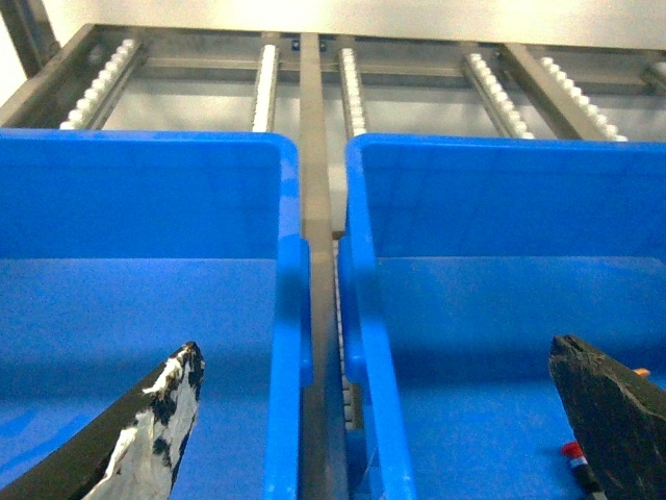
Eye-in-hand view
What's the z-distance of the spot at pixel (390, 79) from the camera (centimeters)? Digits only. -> 98.0
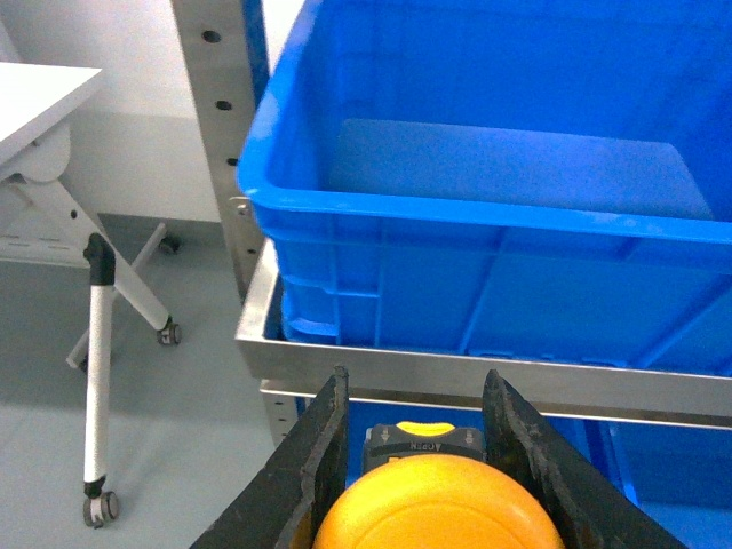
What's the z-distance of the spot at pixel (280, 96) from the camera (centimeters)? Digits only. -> 29.1
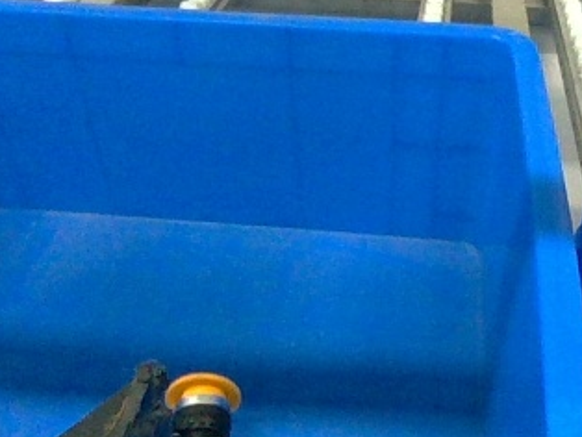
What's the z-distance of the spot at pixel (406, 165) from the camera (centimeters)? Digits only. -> 49.1
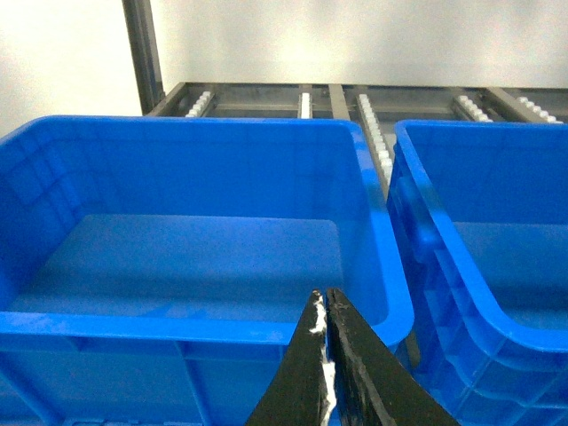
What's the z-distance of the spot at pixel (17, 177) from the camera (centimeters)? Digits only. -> 43.3
